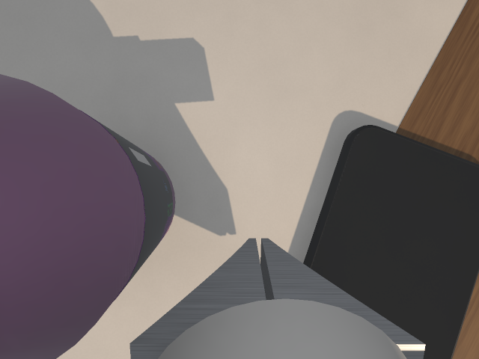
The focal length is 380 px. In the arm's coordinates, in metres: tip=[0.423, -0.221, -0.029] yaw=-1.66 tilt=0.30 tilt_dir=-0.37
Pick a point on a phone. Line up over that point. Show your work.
Phone: at (402, 234)
Where the gripper would land: (253, 249)
Gap right in the image: about 0.066 m
Gap up in the image: about 0.008 m
Image right, in the arm's axes = (cos(yaw), sin(yaw)) = (cos(-1.66), sin(-1.66)) = (-0.089, -0.996)
Image up, in the arm's axes = (-sin(yaw), cos(yaw)) = (0.996, -0.089)
Move = gap right * image right + gap up * image up = 0.066 * (-0.089, -0.996) + 0.008 * (0.996, -0.089) = (0.002, -0.066) m
New position = tip + move = (0.423, -0.221) + (0.002, -0.066) = (0.425, -0.287) m
Distance to move = sqrt(0.002^2 + (-0.066)^2) = 0.066 m
Lined up already (within 0.02 m)? 0.066 >= 0.02, so no
